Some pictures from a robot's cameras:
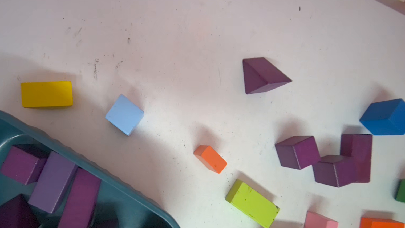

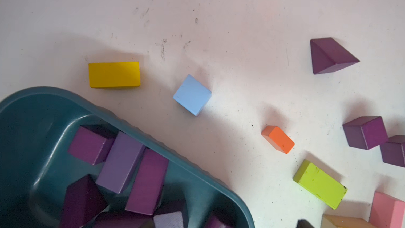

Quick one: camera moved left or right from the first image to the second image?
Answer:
Left.
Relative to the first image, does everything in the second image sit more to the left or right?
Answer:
Right.
